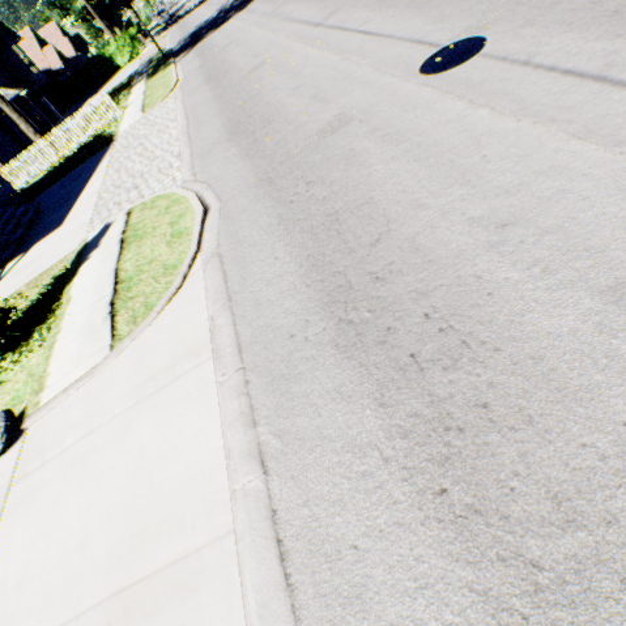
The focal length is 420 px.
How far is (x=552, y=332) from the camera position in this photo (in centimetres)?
326

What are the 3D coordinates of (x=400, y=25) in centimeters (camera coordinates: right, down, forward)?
(199, -657, 961)

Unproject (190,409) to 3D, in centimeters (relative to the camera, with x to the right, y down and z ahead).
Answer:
(-137, 107, 462)

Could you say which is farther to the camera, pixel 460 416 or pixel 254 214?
pixel 254 214

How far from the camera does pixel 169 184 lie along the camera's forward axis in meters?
10.3

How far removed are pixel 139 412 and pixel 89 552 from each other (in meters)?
1.52

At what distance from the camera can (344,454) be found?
342 cm

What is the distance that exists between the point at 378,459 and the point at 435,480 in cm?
46

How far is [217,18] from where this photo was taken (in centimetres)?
3002

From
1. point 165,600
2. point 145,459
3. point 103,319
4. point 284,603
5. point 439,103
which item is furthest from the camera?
point 103,319

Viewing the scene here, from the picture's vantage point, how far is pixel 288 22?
640 inches

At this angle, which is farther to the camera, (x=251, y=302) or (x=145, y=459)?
(x=251, y=302)

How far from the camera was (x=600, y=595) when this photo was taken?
2229mm

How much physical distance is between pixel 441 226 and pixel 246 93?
10162 millimetres

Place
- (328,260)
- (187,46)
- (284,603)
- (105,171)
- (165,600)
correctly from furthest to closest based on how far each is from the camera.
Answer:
(187,46)
(105,171)
(328,260)
(165,600)
(284,603)

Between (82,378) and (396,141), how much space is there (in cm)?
583

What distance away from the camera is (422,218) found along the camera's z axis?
487cm

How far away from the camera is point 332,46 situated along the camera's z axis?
36.8 ft

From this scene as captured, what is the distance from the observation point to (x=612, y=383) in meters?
2.85

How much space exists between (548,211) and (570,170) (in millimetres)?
599

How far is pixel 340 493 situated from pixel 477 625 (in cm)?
117

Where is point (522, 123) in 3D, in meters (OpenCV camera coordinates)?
(2.53, -2.30, 5.13)

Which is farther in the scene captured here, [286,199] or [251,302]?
[286,199]
